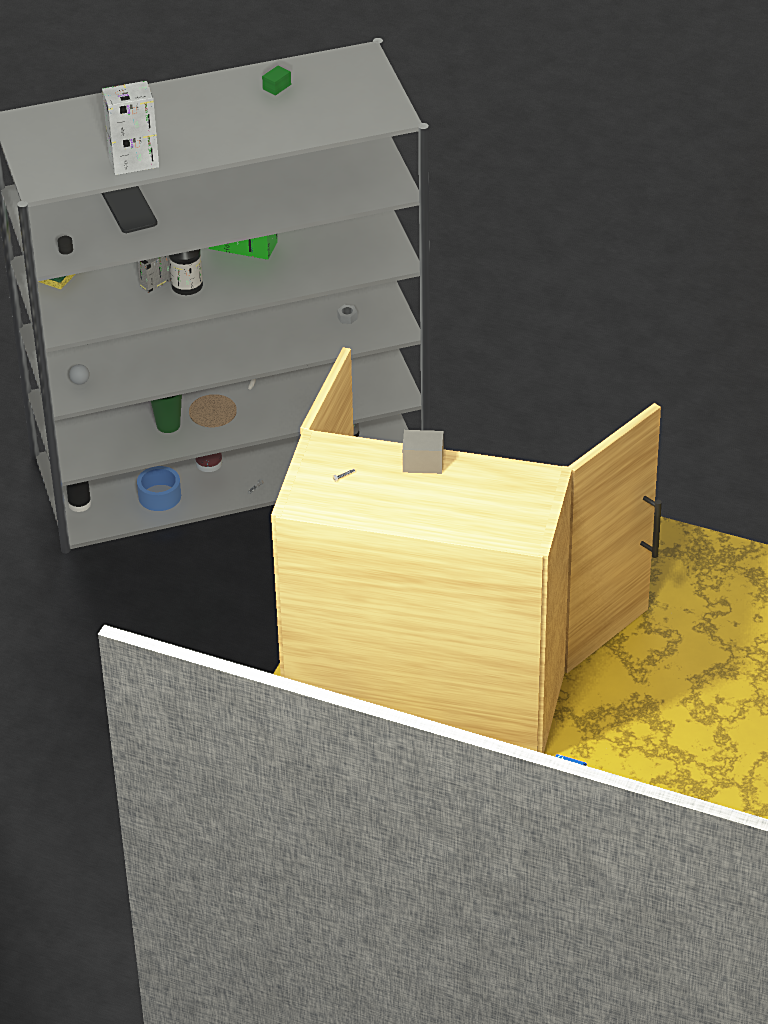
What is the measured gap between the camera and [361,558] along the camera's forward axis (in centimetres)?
465.9

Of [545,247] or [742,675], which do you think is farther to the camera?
[545,247]

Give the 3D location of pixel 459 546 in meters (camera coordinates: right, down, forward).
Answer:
(0.116, 0.053, 4.592)

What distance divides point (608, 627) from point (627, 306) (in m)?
2.126

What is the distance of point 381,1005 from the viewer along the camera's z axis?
4609mm

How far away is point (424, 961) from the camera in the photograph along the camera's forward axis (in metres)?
4.490

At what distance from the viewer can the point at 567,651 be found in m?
4.992

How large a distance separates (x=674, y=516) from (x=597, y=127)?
4.721 feet

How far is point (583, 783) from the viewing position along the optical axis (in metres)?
4.075

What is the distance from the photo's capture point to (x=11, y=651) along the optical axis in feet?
20.577

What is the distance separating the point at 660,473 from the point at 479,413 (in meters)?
0.449

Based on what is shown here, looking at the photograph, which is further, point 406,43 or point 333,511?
point 406,43

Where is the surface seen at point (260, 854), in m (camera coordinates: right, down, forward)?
(-0.185, 0.514, 4.474)

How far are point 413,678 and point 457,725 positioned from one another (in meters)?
0.120

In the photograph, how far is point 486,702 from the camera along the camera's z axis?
4819 millimetres

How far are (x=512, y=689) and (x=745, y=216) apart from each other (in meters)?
2.799

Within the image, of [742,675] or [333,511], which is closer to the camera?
[333,511]

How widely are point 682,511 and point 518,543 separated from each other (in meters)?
2.010

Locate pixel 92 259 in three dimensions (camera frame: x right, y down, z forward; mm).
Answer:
(-587, -509, 6011)

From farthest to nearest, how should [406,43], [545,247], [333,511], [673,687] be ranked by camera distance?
[406,43] → [545,247] → [673,687] → [333,511]

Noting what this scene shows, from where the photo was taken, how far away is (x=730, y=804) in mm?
4815

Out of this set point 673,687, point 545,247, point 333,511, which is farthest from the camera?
point 545,247

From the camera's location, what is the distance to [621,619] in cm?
507.9
